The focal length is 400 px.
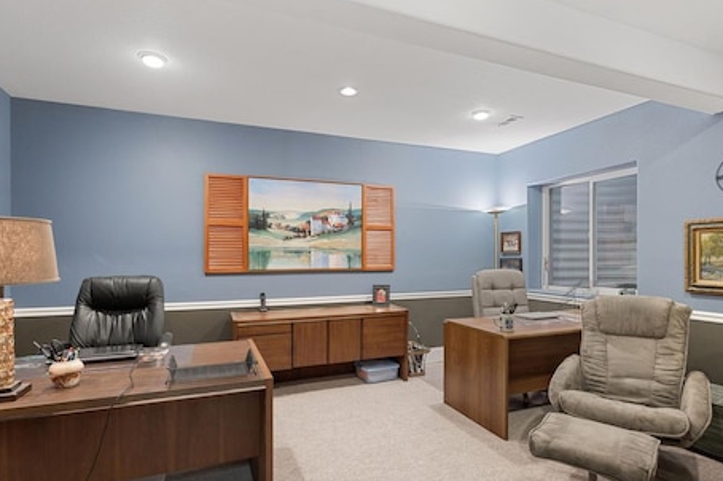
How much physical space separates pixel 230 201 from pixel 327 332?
5.31 ft

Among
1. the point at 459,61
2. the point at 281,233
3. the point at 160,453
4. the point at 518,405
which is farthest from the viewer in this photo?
the point at 281,233

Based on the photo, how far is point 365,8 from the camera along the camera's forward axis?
1.83m

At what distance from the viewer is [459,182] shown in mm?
5122

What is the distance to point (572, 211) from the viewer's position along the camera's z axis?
4606mm

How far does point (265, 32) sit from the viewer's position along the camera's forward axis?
2438 millimetres

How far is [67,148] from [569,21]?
3.94m

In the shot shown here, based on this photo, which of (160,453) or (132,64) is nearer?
(160,453)

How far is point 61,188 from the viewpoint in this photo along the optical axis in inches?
139

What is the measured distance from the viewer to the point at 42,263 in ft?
5.17

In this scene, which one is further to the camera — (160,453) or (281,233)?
(281,233)

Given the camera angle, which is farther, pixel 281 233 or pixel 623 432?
pixel 281 233

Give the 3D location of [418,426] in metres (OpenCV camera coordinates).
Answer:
(0.42, 1.40, 2.95)

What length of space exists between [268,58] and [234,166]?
5.06 ft

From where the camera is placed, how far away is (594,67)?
2.37 metres

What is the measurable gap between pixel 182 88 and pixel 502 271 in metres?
3.28

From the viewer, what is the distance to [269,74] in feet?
9.80

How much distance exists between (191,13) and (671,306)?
127 inches

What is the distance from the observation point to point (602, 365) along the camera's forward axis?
8.04ft

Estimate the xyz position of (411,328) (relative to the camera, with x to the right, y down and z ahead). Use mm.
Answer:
(591, 1053, 4706)

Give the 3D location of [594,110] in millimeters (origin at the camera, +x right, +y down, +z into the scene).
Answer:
(2146, -1185, 3776)

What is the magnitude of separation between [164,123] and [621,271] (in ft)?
15.4

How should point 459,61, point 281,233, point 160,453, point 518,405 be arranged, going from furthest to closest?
point 281,233
point 518,405
point 459,61
point 160,453
